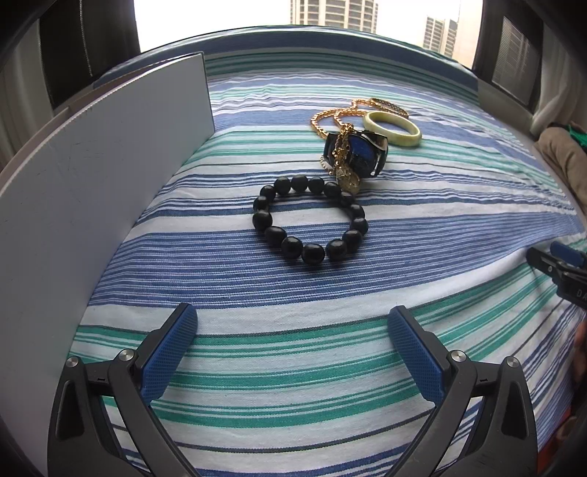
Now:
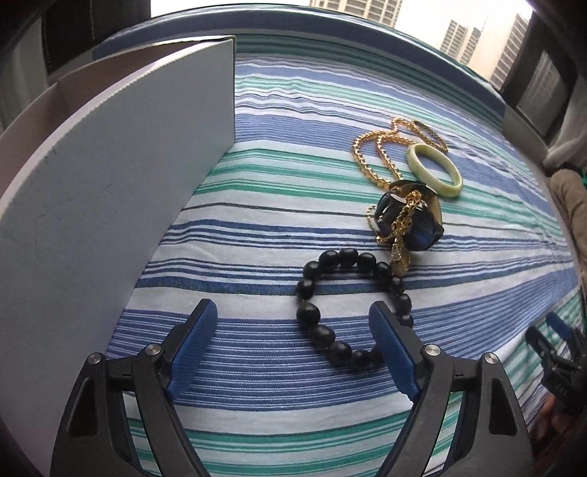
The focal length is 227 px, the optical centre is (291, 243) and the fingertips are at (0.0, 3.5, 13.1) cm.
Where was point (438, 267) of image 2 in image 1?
[396, 191]
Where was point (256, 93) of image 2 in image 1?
[233, 100]
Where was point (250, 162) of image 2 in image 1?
[225, 140]
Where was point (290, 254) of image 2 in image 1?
[252, 189]
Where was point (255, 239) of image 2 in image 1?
[225, 182]
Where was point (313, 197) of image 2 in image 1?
[274, 154]
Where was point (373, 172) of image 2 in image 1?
[326, 132]
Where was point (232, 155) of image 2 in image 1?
[212, 139]
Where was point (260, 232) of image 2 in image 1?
[230, 178]
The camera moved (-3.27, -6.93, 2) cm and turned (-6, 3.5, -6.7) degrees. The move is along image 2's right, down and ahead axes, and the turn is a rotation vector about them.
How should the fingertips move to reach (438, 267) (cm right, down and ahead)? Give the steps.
In image 1: (396, 191)
Lens distortion: too large to triangulate
Depth by eye ≈ 15.0 cm
Right of the camera ≈ 11.5 cm
Down from the camera ≈ 1.8 cm
Offset = (right, down, depth) - fingertips = (11.5, 1.8, 15.0) - (0.0, 3.5, 13.1) = (11.5, -1.7, 1.9) cm
Would the fingertips close on that exact spot? no
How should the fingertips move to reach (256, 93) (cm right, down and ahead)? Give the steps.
In image 1: (233, 100)
Lens distortion: too large to triangulate
Depth by eye ≈ 24.3 cm
Right of the camera ≈ -4.5 cm
Down from the camera ≈ -19.3 cm
Offset = (right, down, depth) - fingertips = (-4.5, -19.3, 24.3) - (0.0, 3.5, 13.1) = (-4.5, -22.8, 11.2) cm
Would the fingertips close on that exact spot? no
